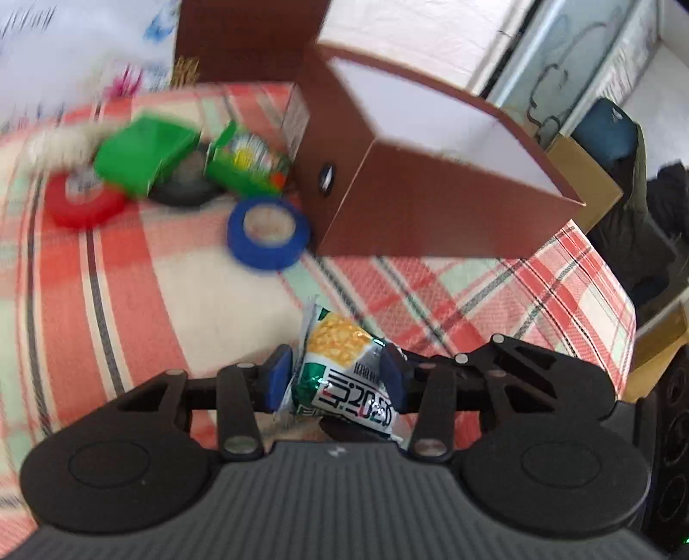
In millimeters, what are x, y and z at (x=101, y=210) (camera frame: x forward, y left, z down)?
(169, 155, -45)

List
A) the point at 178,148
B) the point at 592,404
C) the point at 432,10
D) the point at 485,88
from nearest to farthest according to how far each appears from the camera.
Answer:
the point at 592,404 → the point at 178,148 → the point at 432,10 → the point at 485,88

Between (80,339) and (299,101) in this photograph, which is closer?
(80,339)

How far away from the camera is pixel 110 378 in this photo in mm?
129

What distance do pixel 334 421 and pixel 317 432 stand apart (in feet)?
0.096

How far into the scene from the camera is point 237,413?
7.1cm

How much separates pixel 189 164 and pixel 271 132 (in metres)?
0.117

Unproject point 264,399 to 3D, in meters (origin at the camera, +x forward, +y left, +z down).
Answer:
(0.087, 0.020, 0.035)

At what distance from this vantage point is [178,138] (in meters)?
0.199

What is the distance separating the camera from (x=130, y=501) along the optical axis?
0.126 ft

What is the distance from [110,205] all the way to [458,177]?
0.756ft

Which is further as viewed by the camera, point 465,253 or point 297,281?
point 465,253

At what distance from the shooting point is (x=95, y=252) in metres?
0.164

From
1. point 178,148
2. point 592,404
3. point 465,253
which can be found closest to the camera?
point 592,404

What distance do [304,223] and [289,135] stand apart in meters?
0.115

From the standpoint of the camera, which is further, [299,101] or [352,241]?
[299,101]

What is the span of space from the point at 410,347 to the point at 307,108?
0.648 ft

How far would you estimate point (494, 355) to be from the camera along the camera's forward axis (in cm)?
16.2

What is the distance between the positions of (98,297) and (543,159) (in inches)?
18.71

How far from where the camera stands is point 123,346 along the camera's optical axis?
141mm

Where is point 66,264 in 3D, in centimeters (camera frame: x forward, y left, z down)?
(15.0, 16.9, -0.8)

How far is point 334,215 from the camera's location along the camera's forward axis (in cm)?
19.5

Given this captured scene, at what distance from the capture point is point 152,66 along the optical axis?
275 millimetres
